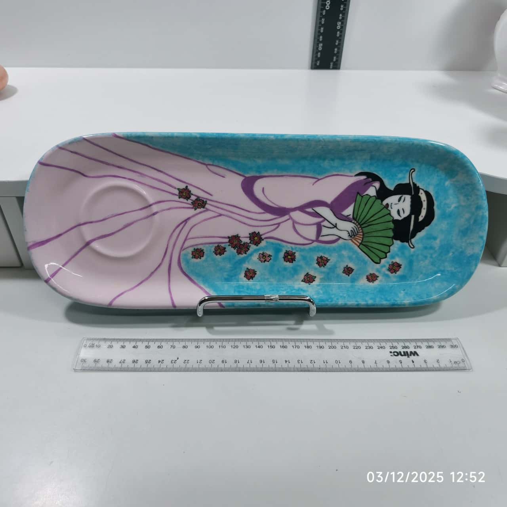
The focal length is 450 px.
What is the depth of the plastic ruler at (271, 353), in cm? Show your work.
Endpoints: (76, 353), (466, 353)
Real span ≈ 31.3 cm
Span in the image = 466 − 76 = 390 px
Distance from the camera = focal length × real span / span in the image = 450 × 31.3 / 390 = 36.1 cm
